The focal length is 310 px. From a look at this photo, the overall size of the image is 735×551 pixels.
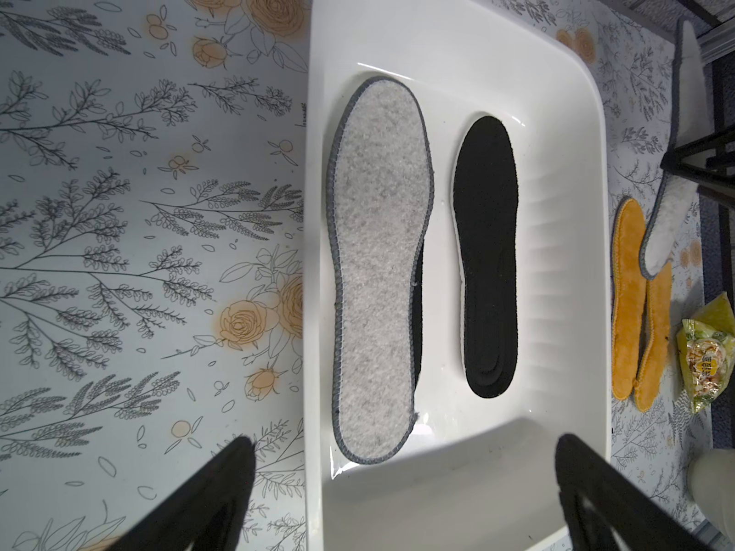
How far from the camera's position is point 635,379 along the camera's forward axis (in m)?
0.354

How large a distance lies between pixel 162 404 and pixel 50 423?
46 millimetres

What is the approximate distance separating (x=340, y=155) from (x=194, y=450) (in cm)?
19.6

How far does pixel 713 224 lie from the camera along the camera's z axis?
1.524 ft

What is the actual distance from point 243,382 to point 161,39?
20.1 centimetres

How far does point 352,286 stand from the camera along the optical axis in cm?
21.1

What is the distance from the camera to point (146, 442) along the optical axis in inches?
7.51

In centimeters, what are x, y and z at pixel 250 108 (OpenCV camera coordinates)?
(-7.6, -10.3, 21.3)

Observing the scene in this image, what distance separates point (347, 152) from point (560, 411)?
28.3 centimetres

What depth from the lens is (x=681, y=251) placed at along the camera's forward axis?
419 mm

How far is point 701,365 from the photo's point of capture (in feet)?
1.234

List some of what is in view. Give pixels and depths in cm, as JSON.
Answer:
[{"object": "light grey felt insole", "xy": [378, 266], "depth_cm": 21.7}, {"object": "black insole", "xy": [488, 256], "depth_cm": 26.5}]

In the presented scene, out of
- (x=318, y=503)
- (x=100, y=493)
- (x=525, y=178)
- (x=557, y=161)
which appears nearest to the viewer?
(x=318, y=503)

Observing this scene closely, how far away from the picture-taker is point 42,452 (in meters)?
0.175

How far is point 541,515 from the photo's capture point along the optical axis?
0.227m

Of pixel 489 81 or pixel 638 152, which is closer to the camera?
pixel 489 81

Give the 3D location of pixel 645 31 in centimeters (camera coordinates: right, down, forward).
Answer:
(39.5, -32.5, 39.5)

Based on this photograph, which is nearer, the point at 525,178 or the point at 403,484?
the point at 403,484
